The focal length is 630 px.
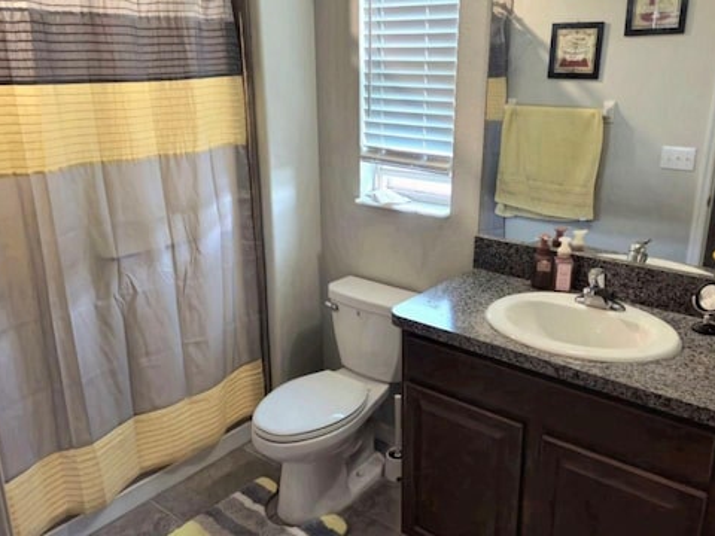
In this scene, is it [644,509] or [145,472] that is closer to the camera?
[644,509]

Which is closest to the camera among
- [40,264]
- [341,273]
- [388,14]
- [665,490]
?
[665,490]

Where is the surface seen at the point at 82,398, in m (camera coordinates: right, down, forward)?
(-0.85, 0.40, 1.98)

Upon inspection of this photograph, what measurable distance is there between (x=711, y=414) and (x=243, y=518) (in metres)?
1.60

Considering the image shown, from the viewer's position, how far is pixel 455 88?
2.11m

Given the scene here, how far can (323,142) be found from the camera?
253 centimetres

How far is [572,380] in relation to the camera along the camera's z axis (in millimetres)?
1480

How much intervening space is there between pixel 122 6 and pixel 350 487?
179 cm

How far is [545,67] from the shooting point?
6.25ft

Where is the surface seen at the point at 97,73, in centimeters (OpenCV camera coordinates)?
(-75, -56, 185)

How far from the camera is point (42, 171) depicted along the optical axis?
1751mm

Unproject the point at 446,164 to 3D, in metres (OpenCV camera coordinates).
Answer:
(0.31, -0.37, 2.23)

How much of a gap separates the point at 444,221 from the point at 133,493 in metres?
1.48

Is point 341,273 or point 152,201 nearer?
point 152,201

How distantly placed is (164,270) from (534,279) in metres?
1.21

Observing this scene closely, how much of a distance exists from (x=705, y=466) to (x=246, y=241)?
1678 mm

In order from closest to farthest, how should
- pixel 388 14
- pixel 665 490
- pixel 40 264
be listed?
1. pixel 665 490
2. pixel 40 264
3. pixel 388 14

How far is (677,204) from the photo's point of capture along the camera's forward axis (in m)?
1.75

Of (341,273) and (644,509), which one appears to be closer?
(644,509)

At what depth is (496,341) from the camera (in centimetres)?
161

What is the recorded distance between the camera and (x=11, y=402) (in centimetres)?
182

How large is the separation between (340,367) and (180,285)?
0.83 m

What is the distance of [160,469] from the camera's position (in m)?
2.36
